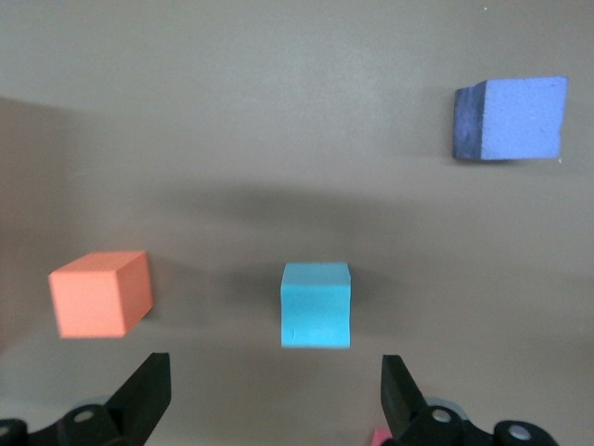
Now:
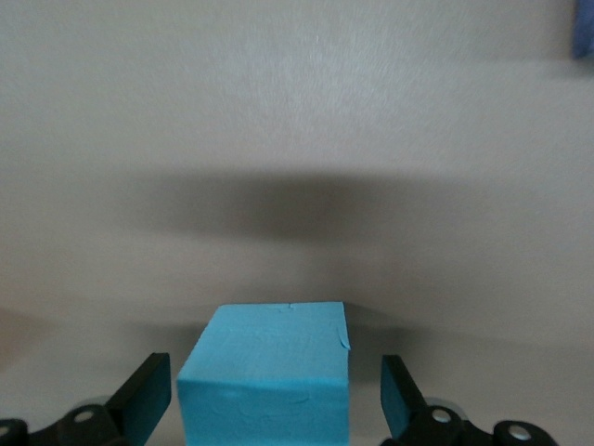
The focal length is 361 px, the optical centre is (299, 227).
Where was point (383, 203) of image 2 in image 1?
[367, 215]
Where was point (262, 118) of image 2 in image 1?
[313, 173]
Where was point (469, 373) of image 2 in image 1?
[407, 299]
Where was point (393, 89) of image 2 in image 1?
[374, 164]
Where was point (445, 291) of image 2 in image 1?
[396, 257]
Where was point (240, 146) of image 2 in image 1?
[302, 185]
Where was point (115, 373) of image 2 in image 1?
[227, 297]
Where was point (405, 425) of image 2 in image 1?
on the gripper
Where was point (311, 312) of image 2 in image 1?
[331, 265]
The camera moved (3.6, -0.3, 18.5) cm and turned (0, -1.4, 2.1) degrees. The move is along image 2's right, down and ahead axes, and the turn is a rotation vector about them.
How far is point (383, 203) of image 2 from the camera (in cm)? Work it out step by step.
In image 1: (367, 215)
Lens distortion: small
With the camera's turn undone = (367, 215) rotated by (0, 1.4, -2.1) degrees = (376, 212)
Disparity in y = 212 - 203 = 9 px, too small to triangulate
Estimated depth: about 16.3 cm
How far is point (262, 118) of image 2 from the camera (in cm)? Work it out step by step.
In image 1: (313, 173)
Lens distortion: small
With the camera's turn undone = (313, 173) rotated by (0, 1.4, -2.1) degrees = (320, 172)
Disparity in x = 320 - 262 = 58 px
Pixels from centre = 320 - 299 = 21 px
Depth = (focal length * move right - pixels from centre * move ahead) / disparity = (361 * 3.6 - 21 * 18.5) / 58 = (1299.6 - 388.5) / 58 = 911.1 / 58 = 15.7 cm
